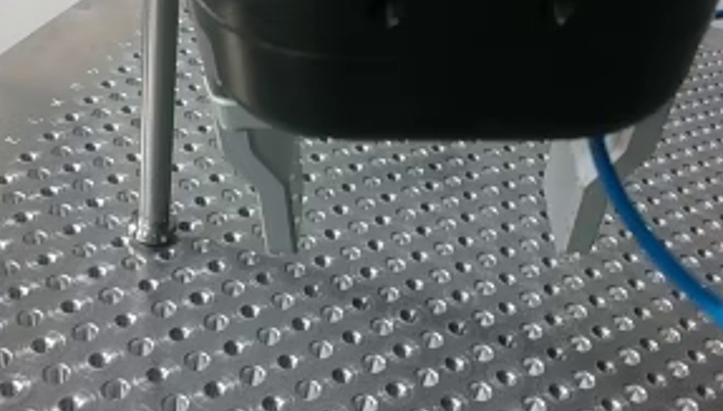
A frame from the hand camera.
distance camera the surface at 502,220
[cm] 37.5
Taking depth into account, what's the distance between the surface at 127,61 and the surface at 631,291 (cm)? 29.8
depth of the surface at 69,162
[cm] 34.9
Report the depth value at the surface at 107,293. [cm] 28.8
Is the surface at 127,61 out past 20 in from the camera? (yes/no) No
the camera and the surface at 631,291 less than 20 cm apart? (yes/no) No
